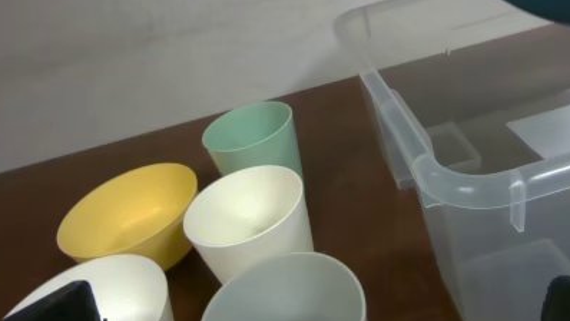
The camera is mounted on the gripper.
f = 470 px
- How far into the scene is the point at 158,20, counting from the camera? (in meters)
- ~0.573 m.
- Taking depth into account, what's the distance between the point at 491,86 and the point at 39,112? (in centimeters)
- ~55.4 cm.
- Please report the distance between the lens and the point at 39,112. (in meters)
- ~0.629 m.
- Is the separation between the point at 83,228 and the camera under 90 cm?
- Yes.
